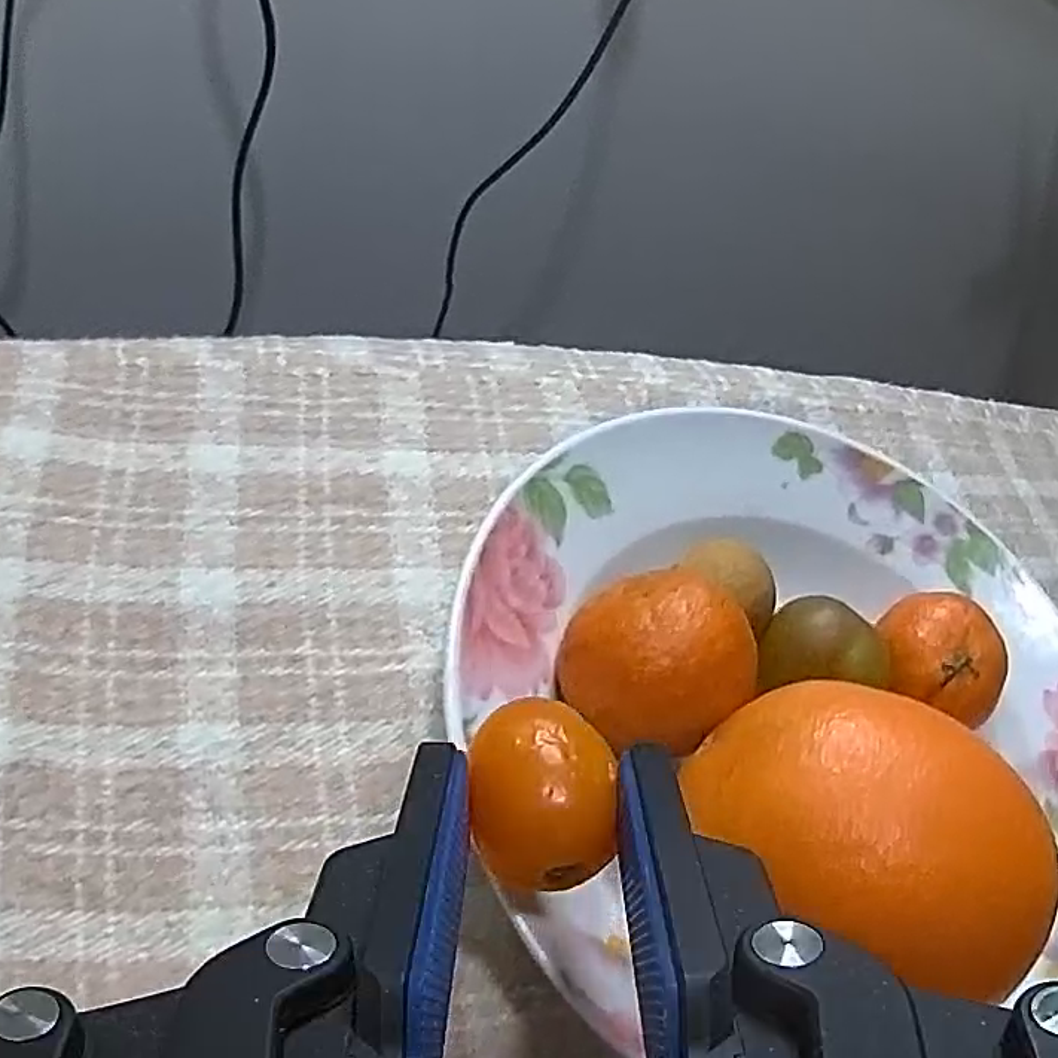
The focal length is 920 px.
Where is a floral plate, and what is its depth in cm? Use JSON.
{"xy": [875, 478], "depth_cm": 24.0}
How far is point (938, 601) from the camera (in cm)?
20.8
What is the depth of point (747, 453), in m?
0.232
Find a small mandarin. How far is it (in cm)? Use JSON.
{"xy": [543, 798], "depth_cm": 11.9}
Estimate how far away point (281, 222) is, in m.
0.410
